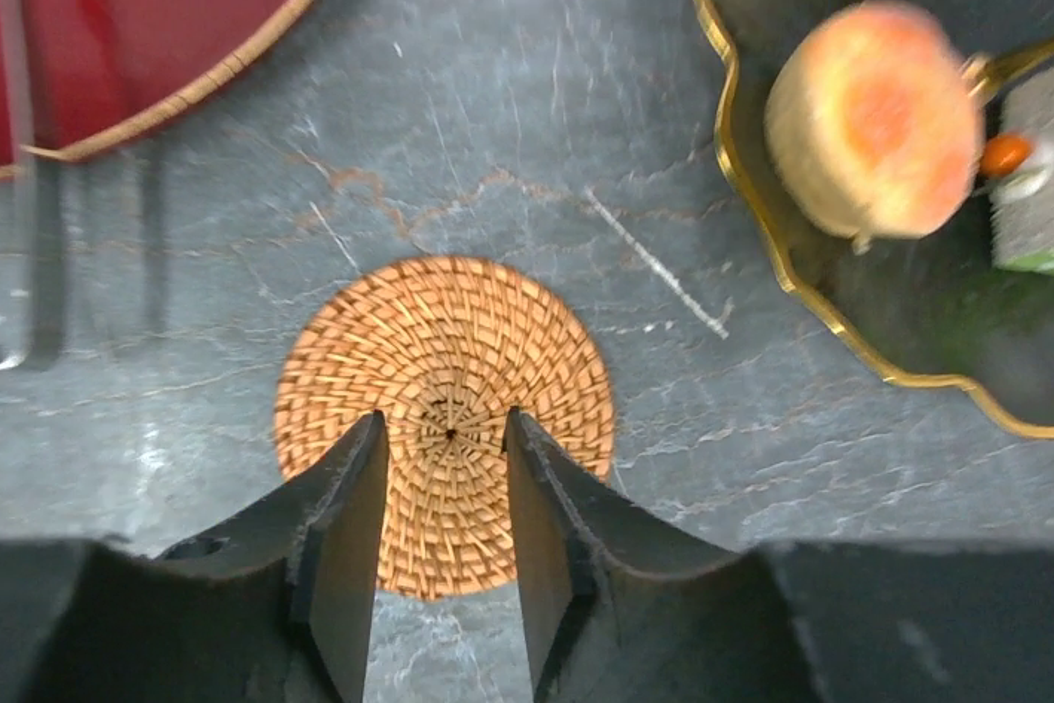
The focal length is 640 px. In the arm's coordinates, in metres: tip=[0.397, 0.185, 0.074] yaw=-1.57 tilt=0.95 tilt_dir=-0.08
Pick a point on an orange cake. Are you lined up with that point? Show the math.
Orange cake: at (874, 119)
Where the gripper would land if it went straight down: (428, 418)
Gap right in the picture ~ 0.115 m
Gap up in the picture ~ 0.081 m
Picture right, in the arm's axes = (cos(yaw), sin(yaw)) = (cos(-1.57), sin(-1.57)) = (0.001, -1.000)
Picture up, in the arm's axes = (-sin(yaw), cos(yaw)) = (1.000, 0.001)
Move = gap right * picture right + gap up * picture up = 0.115 * (0.001, -1.000) + 0.081 * (1.000, 0.001) = (0.081, -0.115) m
Target = tip + move = (0.397, 0.185) + (0.081, -0.115) = (0.478, 0.070) m
Distance to move = sqrt(0.081**2 + (-0.115)**2) = 0.141 m
Lined up (within 0.02 m)? 0.141 >= 0.02, so no
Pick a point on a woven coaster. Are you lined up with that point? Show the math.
Woven coaster: at (443, 367)
Where the gripper would land if it went straight down: (428, 418)
Gap right in the picture ~ 0.005 m
Gap up in the picture ~ 0.016 m
Picture right, in the arm's axes = (cos(yaw), sin(yaw)) = (cos(-1.57), sin(-1.57)) = (0.001, -1.000)
Picture up, in the arm's axes = (-sin(yaw), cos(yaw)) = (1.000, 0.001)
Move = gap right * picture right + gap up * picture up = 0.005 * (0.001, -1.000) + 0.016 * (1.000, 0.001) = (0.016, -0.005) m
Target = tip + move = (0.397, 0.185) + (0.016, -0.005) = (0.413, 0.180) m
Distance to move = sqrt(0.016**2 + (-0.005)**2) = 0.017 m
Lined up (within 0.02 m)? 0.017 < 0.02, so yes
